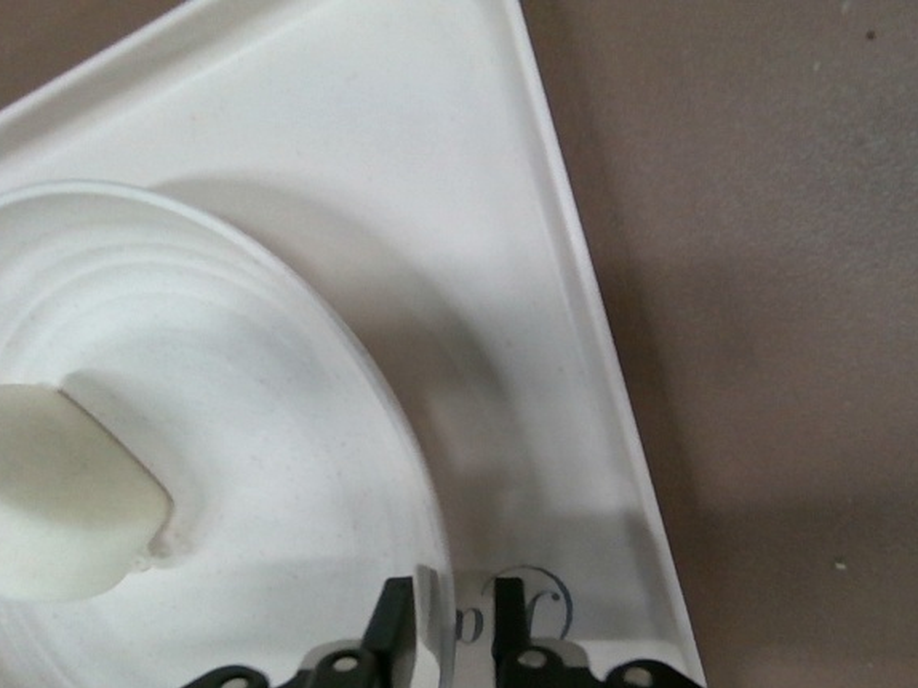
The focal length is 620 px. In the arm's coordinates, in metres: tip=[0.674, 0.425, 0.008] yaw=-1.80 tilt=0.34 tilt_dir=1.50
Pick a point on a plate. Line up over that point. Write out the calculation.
Plate: at (125, 300)
Going straight down, the gripper lands at: (452, 611)
Gap right in the image ≈ -0.090 m
Gap up in the image ≈ 0.083 m
Image right, in the arm's axes = (cos(yaw), sin(yaw)) = (cos(-1.80), sin(-1.80)) = (-0.227, -0.974)
Image up, in the arm's axes = (-sin(yaw), cos(yaw)) = (0.974, -0.227)
Move = gap right × image right + gap up × image up = -0.090 × (-0.227, -0.974) + 0.083 × (0.974, -0.227) = (0.101, 0.069) m
New position = tip + move = (0.674, 0.425) + (0.101, 0.069) = (0.775, 0.494) m
Length of the move = √(0.101² + 0.069²) = 0.122 m
Lined up before the move (within 0.02 m)? 0.122 ≥ 0.02, so no
